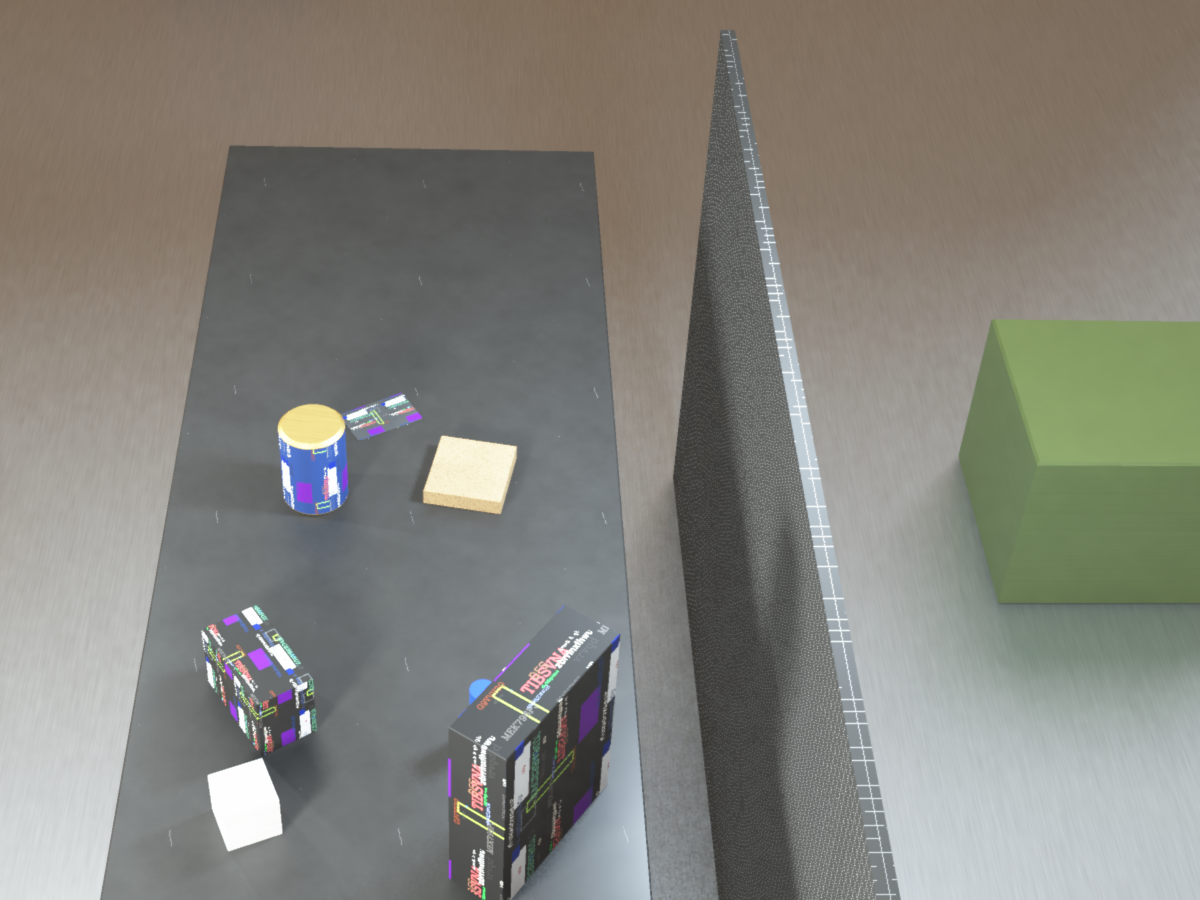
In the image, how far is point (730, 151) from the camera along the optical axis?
2524 mm

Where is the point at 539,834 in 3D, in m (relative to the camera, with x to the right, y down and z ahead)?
(-0.057, 0.363, 1.797)

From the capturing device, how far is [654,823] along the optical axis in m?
2.682

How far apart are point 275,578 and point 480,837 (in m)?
0.482

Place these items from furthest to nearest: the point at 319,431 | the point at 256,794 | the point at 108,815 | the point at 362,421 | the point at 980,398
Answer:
the point at 980,398
the point at 108,815
the point at 362,421
the point at 319,431
the point at 256,794

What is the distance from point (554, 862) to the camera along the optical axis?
1.840 metres

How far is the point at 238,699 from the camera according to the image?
1.908 meters

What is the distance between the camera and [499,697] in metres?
1.694

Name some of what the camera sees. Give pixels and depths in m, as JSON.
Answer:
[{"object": "box", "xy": [531, 754], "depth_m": 1.689}, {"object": "block", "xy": [245, 804], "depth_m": 1.806}]

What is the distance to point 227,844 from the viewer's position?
182.3 cm

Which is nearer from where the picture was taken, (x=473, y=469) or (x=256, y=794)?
(x=256, y=794)

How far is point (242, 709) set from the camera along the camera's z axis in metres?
1.909

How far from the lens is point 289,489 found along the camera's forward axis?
2153 millimetres

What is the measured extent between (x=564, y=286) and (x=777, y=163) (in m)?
1.517

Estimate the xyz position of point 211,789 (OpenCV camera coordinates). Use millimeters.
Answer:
(-374, 327, 1831)

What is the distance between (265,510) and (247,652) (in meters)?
0.297

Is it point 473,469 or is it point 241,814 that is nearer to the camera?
point 241,814

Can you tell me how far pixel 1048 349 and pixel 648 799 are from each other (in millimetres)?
970
